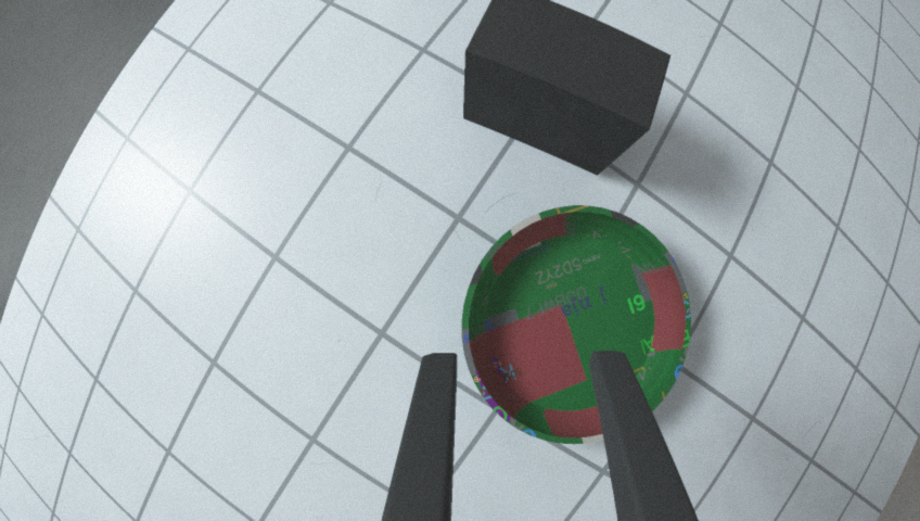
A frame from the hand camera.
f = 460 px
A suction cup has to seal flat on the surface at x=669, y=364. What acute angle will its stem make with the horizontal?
16 deg
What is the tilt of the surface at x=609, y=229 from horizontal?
62 deg
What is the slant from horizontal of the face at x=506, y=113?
90 deg
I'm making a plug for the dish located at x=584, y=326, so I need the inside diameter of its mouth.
85 mm
